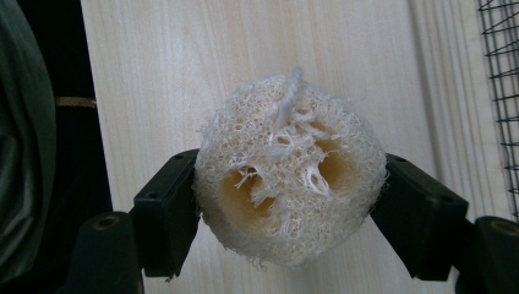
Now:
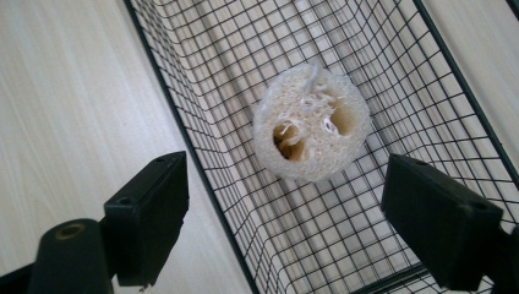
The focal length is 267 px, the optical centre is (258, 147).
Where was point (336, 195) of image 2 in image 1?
out of view
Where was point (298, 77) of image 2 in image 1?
moved
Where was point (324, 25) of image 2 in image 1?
out of view
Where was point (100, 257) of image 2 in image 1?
on the gripper
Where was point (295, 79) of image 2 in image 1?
moved
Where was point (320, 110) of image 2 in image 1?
moved
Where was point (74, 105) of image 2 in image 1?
out of view
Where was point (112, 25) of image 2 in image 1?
out of view
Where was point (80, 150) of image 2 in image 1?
[272, 41]
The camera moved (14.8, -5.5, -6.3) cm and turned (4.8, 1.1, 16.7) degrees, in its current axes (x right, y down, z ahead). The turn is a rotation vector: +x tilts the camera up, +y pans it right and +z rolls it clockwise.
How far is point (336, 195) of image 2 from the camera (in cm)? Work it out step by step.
Match in image 1: out of view, so can't triangulate
Estimated depth ≈ 21.4 cm
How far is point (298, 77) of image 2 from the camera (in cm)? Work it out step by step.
Match in image 1: it moved, so can't triangulate
Estimated depth ≈ 13.5 cm
